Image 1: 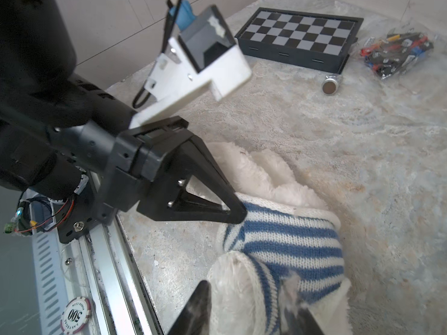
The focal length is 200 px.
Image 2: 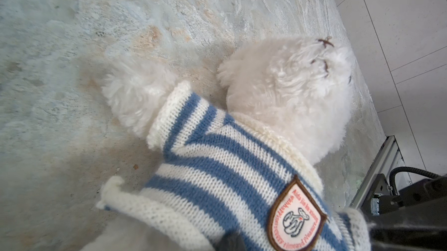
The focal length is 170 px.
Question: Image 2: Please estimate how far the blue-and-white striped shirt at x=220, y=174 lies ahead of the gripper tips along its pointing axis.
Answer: 1.3 centimeters

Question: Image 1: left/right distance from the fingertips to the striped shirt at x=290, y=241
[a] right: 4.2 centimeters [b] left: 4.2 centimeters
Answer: [a] right: 4.2 centimeters

